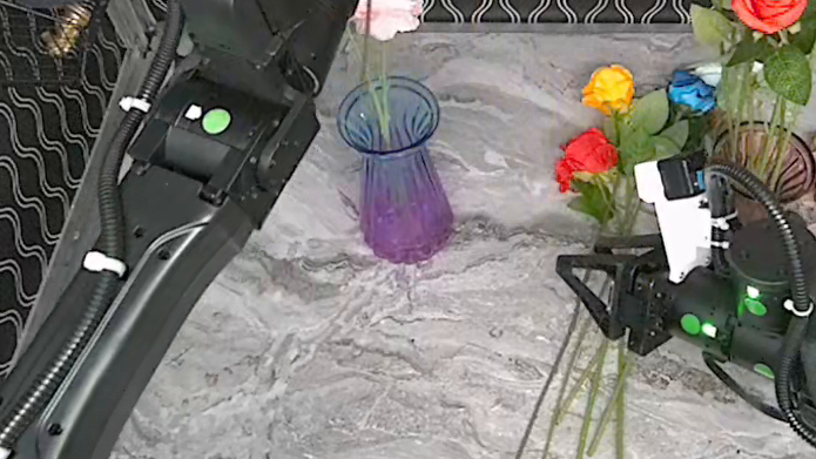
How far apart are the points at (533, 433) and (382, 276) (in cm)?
24.2
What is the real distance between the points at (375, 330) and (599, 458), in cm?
26.9
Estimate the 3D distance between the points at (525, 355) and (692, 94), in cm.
36.5
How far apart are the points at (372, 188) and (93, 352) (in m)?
0.482
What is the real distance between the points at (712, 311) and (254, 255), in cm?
57.7
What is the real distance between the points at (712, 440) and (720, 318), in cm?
31.4
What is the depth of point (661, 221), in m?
0.646
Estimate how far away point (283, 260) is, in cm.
99.2
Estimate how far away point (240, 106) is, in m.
0.495
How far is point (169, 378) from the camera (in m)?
0.913
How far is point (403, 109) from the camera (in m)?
0.891
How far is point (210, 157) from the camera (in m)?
0.475
